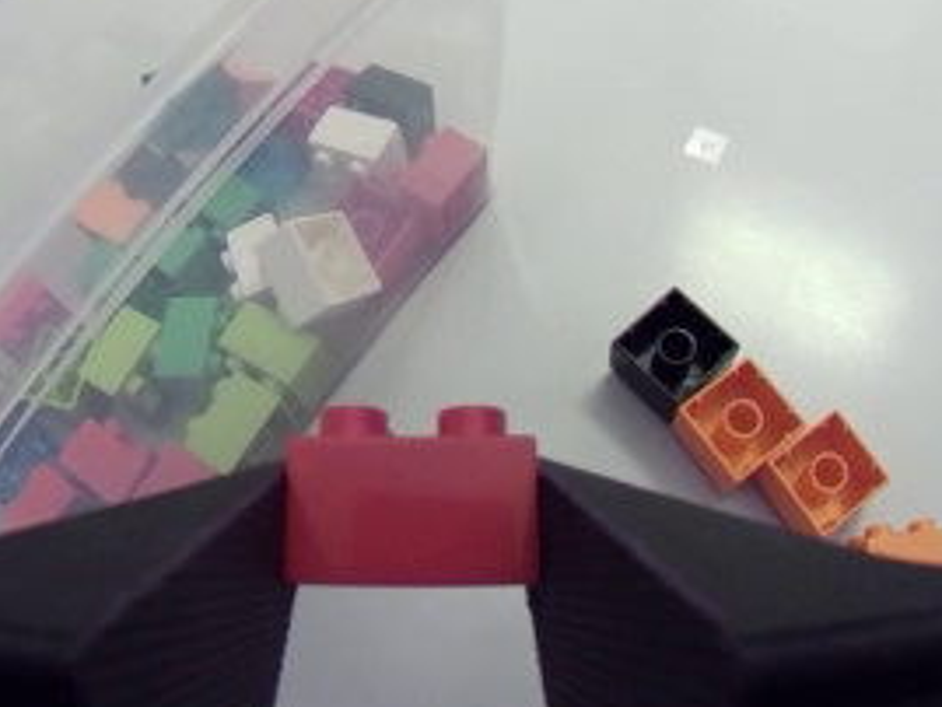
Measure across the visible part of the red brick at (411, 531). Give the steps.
Physical span: about 1.9 cm
Opposite edges: (411, 435), (411, 586)
Span in the image = 586 - 435 = 151 px
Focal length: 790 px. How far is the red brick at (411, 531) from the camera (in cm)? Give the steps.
Depth = focal length * physical span / span in the image = 790 * 1.9 / 151 = 9.9 cm
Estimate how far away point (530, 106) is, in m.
0.342
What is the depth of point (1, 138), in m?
0.275
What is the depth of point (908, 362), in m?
0.252
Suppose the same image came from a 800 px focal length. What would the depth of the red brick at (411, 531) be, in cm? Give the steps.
Depth = focal length * physical span / span in the image = 800 * 1.9 / 151 = 10.1 cm
